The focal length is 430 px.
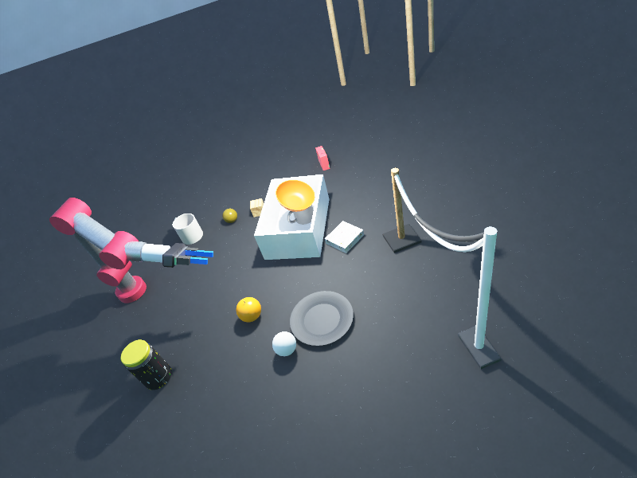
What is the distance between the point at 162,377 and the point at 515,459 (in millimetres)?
907

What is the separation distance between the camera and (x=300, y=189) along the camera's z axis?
5.071ft

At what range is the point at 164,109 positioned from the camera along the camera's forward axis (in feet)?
8.424

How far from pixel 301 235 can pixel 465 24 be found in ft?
6.361

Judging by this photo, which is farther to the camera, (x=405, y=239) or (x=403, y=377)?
(x=405, y=239)

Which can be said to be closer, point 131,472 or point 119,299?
point 131,472

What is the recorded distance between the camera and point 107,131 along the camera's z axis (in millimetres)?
2512

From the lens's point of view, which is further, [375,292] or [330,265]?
[330,265]

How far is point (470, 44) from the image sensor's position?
7.646 feet

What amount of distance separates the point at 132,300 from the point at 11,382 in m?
0.422

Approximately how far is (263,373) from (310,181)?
722 mm

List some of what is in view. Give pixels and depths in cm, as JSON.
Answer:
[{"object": "plate", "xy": [321, 318], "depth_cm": 126.3}, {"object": "box", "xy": [344, 237], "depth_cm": 145.0}, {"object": "mug", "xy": [189, 232], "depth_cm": 159.5}]

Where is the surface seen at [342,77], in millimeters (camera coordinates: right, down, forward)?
(129, -856, 2266)

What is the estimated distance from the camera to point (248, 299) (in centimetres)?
129.0

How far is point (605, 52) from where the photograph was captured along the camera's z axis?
1.983 m

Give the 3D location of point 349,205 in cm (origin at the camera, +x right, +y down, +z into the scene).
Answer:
(11.5, -12.7, 160.1)

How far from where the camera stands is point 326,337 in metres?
1.206

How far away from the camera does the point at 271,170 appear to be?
1868mm
